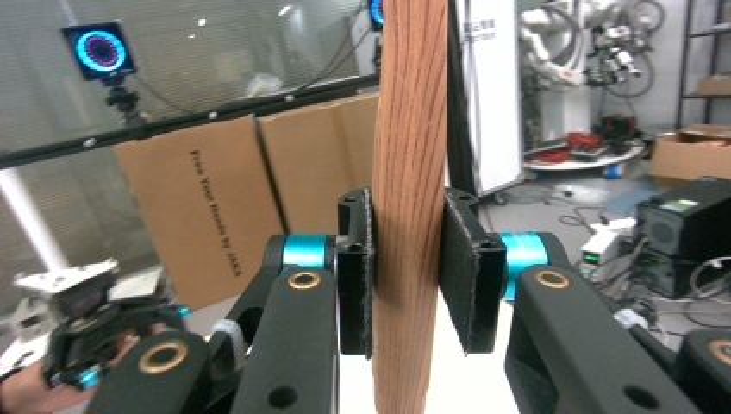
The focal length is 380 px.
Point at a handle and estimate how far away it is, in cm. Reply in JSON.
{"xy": [411, 130], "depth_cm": 8.8}
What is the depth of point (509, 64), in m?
2.262
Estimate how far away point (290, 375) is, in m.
0.049
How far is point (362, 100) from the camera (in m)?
1.969
